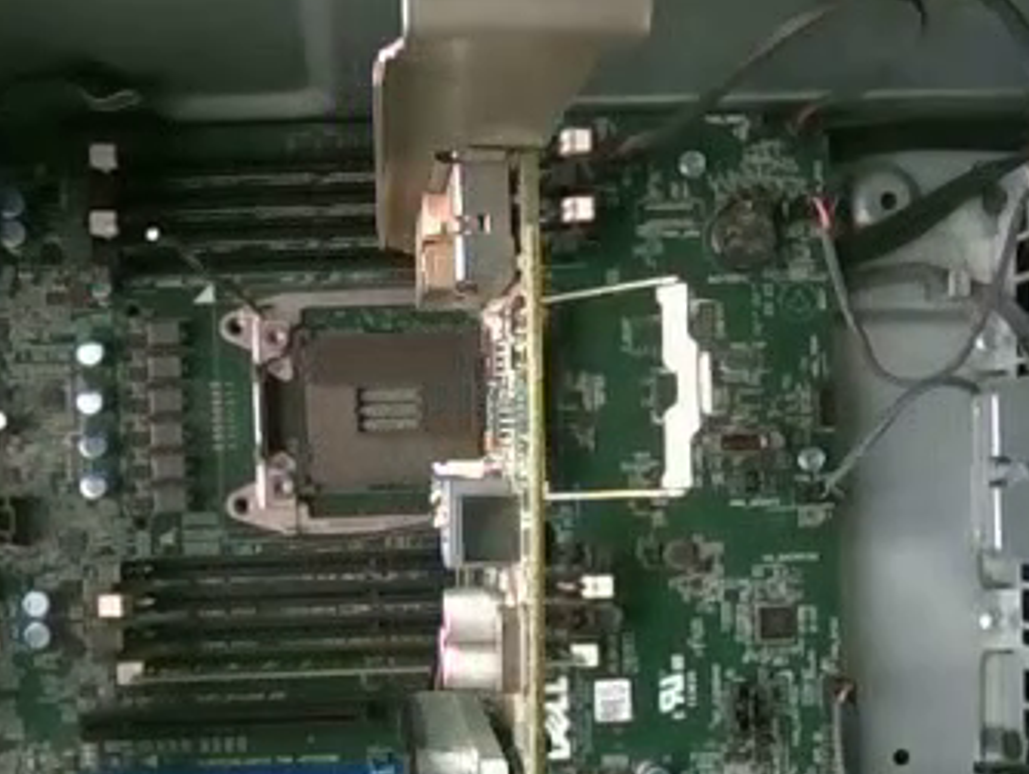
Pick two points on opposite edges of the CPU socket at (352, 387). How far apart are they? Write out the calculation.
Physical size: about 7.6 cm
Opposite edges: (352, 291), (352, 531)
Apparent size = 531 - 291 = 240 px
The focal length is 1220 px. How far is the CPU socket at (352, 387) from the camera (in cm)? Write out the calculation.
Depth = focal length * physical size / apparent size = 1220 * 7.6 / 240 = 38.6 cm
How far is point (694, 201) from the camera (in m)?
0.39
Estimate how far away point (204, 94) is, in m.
0.37
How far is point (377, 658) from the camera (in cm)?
38.4
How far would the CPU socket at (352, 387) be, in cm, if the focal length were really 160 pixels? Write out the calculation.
Depth = focal length * physical size / apparent size = 160 * 7.6 / 240 = 5.1 cm
